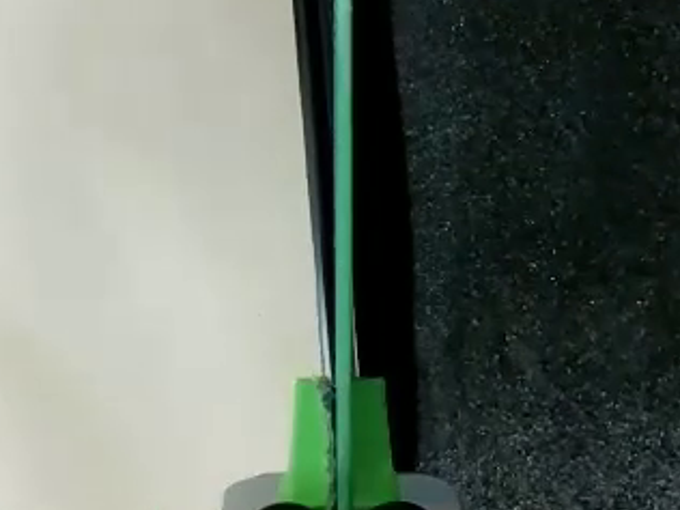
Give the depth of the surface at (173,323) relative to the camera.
about 298 millimeters
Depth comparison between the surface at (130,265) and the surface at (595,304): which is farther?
the surface at (130,265)
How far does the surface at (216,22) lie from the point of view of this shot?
about 244 millimeters
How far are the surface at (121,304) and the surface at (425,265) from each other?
about 175 millimeters
